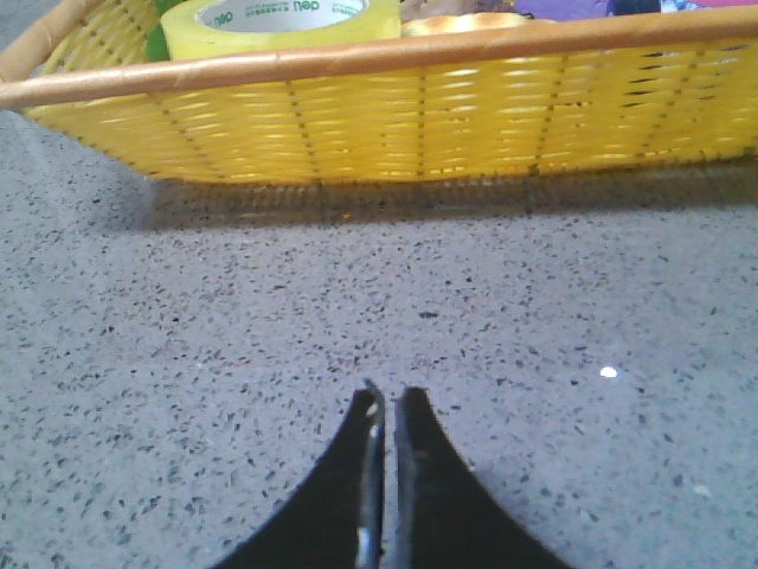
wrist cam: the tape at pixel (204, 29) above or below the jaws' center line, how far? up 8.1 centimetres
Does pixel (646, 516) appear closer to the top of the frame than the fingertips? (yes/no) no
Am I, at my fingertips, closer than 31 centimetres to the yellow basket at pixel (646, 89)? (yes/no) yes
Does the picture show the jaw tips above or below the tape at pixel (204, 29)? below
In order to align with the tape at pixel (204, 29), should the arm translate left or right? left
